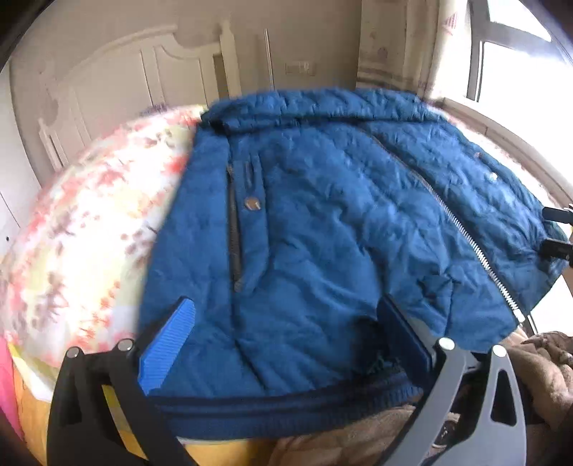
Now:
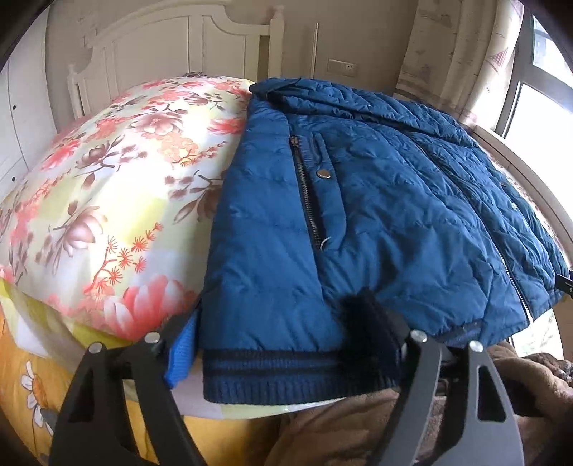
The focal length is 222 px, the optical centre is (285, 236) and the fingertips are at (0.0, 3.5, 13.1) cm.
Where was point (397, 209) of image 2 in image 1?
[326, 229]
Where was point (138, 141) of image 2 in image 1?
[92, 204]
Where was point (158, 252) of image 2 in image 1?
[118, 309]
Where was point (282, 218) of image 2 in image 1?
[201, 268]
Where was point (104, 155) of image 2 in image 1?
[67, 222]
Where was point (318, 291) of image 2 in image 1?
[229, 338]
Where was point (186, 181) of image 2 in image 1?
[137, 236]
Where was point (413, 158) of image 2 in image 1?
[362, 155]
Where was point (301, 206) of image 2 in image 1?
[226, 247]
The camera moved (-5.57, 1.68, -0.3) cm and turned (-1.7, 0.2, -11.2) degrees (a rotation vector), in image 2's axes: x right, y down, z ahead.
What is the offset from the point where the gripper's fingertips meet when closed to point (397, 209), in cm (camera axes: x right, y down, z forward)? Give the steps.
Same point in image 1: (326, 229)
Lens distortion: too large to triangulate
Estimated depth ≈ 15.1 cm
Right of the camera ≈ 8.4 cm
Down from the camera ≈ -2.1 cm
Offset = (right, down, depth) − fingertips = (8.4, -2.1, 15.1) − (0.0, 3.5, 13.1) = (8.4, -5.6, 2.0) cm
Is that point where the fingertips would close? no
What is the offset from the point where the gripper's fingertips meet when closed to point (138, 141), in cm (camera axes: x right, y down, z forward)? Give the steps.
Same point in image 1: (92, 204)
Lens distortion: too large to triangulate
Estimated depth ≈ 19.4 cm
Right of the camera ≈ -16.8 cm
Down from the camera ≈ -10.9 cm
Offset = (right, down, depth) − fingertips = (-16.8, -10.9, 19.4) − (0.0, 3.5, 13.1) = (-16.8, -14.4, 6.3) cm
Is that point where the fingertips would close? no
